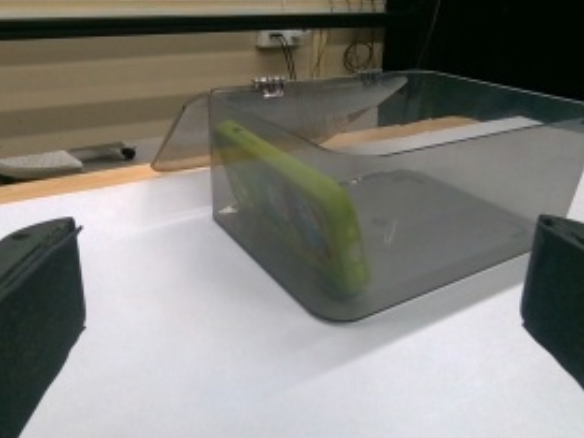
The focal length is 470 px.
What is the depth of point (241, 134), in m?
0.291
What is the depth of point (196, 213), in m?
0.375
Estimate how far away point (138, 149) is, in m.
2.179
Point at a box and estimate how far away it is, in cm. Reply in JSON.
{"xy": [441, 185], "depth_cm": 24.2}
